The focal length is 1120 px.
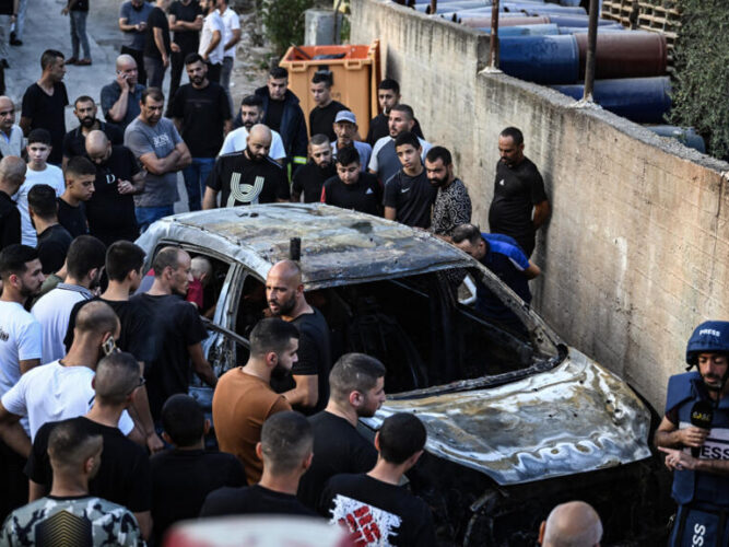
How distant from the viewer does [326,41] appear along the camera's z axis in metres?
18.5

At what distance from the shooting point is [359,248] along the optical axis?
673 cm

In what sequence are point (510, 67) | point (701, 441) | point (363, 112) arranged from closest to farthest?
point (701, 441) < point (510, 67) < point (363, 112)

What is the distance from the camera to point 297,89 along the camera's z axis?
13.6 metres

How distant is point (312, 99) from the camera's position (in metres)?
13.7

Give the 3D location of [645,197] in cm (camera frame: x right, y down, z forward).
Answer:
(193, -52, 779)

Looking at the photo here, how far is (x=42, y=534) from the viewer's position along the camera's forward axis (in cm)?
394

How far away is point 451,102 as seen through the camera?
12.2 meters

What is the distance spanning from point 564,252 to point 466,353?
7.80 ft

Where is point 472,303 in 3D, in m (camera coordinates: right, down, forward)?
(0.68, 0.19, 7.07)

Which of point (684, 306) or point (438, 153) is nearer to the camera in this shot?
point (684, 306)

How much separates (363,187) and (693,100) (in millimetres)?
3475

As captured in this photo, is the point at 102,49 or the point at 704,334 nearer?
the point at 704,334

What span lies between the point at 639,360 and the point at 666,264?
30.6 inches

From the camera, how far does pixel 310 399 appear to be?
5678 mm

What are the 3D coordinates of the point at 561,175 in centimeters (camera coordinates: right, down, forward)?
(160, -80, 918)

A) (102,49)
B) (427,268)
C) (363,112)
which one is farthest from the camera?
(102,49)

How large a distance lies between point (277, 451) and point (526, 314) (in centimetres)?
314

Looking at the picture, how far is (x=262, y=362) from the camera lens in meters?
5.12

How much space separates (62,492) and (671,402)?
2851 millimetres

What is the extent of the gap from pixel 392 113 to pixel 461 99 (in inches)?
76.3

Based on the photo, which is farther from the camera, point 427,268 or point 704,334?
point 427,268

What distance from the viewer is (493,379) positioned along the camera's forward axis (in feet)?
21.2
